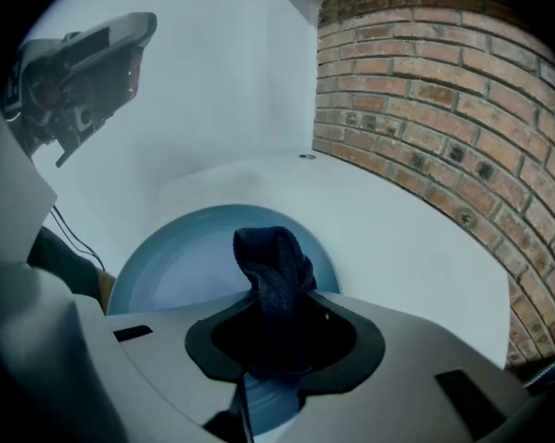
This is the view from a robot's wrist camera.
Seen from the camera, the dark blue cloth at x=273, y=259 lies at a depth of 109 millimeters.
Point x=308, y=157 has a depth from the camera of 496 millimeters.
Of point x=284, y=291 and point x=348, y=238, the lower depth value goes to point x=284, y=291.
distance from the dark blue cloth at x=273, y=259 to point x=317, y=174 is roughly 324 millimeters
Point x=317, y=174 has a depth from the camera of 368 millimeters.
